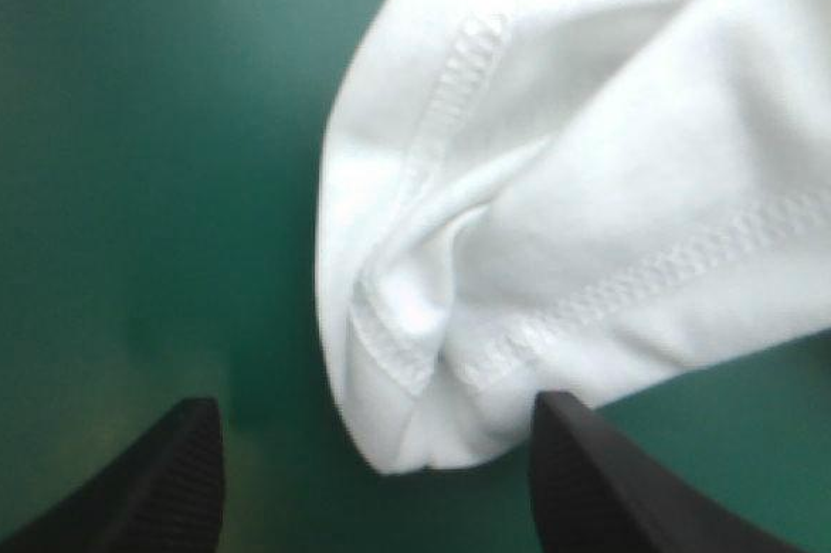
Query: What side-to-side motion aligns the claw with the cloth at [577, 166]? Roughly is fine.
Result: Right 3 cm
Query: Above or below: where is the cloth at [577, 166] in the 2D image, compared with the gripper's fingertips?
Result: Above
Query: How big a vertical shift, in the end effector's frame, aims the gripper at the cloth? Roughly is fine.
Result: Up 5 cm
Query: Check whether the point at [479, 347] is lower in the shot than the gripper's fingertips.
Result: No
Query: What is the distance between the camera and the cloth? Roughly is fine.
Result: Roughly 11 cm
